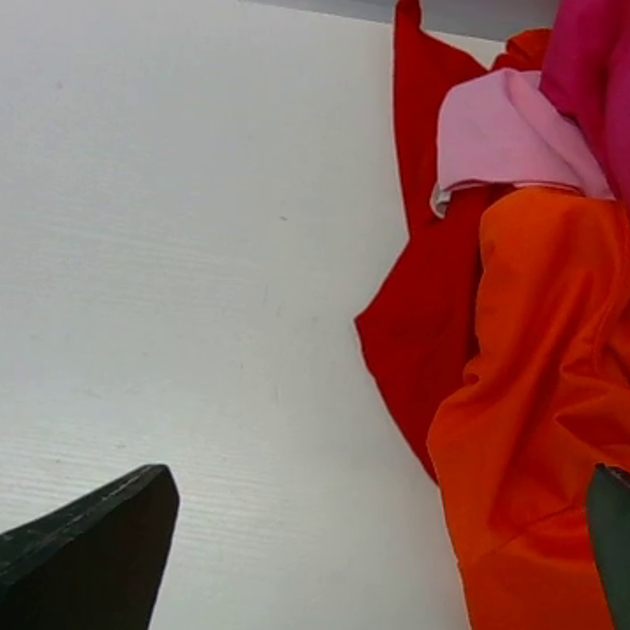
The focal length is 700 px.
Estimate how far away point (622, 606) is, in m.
0.127
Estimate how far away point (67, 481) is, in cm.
40.1
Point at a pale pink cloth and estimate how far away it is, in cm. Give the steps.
Location: (500, 132)
Opposite edges: (438, 144), (580, 131)
Size in pixels = √((580 − 438)² + (144 − 131)²) = 143 px
Real size ≈ 7.7 cm
Depth = focal length × real size ÷ size in pixels = 700 × 7.7 ÷ 143 = 37.7 cm
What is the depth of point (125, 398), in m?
0.416
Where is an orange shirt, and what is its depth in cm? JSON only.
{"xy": [599, 368], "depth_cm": 34.6}
